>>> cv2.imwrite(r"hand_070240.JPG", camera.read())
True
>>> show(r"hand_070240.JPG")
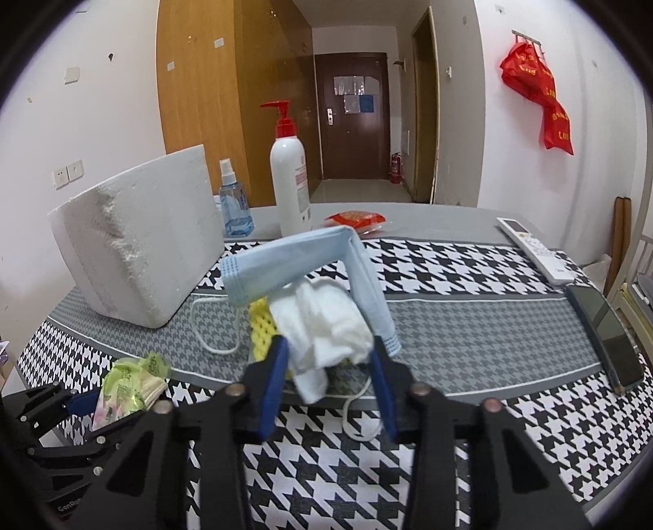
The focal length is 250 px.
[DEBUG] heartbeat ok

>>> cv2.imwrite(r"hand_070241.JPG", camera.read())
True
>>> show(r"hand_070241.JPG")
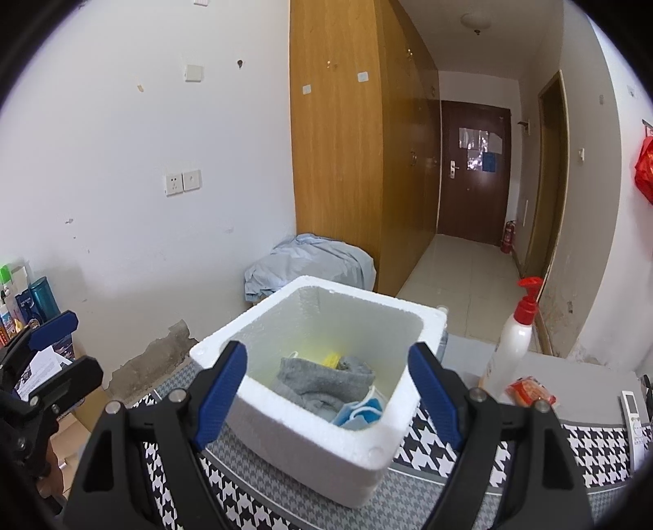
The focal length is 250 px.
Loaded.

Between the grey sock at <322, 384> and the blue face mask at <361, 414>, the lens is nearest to the blue face mask.
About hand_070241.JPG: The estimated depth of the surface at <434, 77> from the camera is 219.2 cm.
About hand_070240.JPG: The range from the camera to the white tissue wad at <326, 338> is 13.2 cm.
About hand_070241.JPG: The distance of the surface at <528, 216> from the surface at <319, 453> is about 313.3 cm.
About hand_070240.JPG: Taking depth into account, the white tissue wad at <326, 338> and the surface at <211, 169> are 153.3 cm apart.
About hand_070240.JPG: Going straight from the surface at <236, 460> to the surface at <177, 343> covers 20.0 cm.
